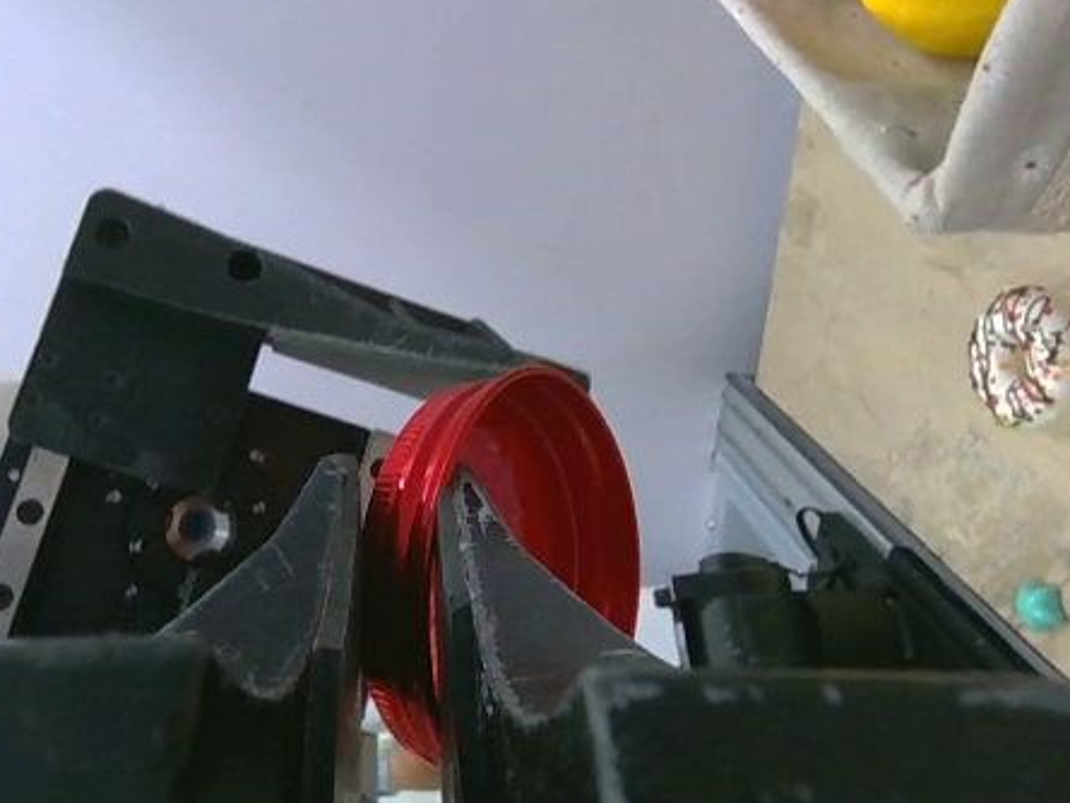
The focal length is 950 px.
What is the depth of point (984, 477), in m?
0.51
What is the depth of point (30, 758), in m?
0.03
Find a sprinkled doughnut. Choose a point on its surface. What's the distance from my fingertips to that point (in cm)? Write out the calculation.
Where the fingertips would meet: pixel (404, 460), depth ~ 14.9 cm
Sprinkled doughnut: pixel (1037, 345), depth ~ 42.5 cm
Forward = object depth - fingertip depth = 42.5 - 14.9 = 27.6 cm
Right of the fingertips ~ 28.4 cm
Down from the fingertips ~ -1.9 cm
Total distance = sqrt(forward**2 + right**2 + down**2) = sqrt(27.6**2 + 28.4**2 + (-1.9)**2) = 39.6 cm
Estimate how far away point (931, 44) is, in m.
0.34
